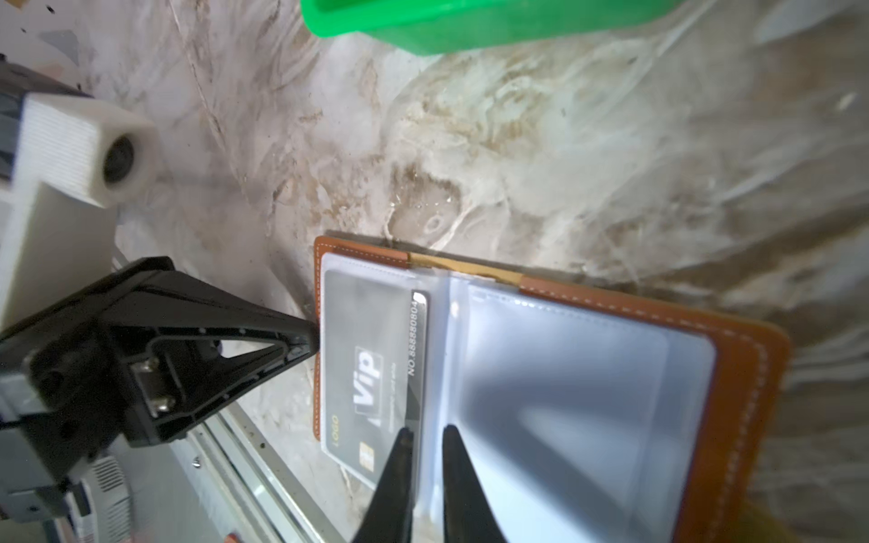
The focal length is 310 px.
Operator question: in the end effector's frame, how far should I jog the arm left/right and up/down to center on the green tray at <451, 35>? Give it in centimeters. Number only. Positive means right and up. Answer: (0.8, 10.4)
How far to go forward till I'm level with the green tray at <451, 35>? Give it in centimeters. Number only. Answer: 4.1
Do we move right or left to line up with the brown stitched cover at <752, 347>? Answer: right
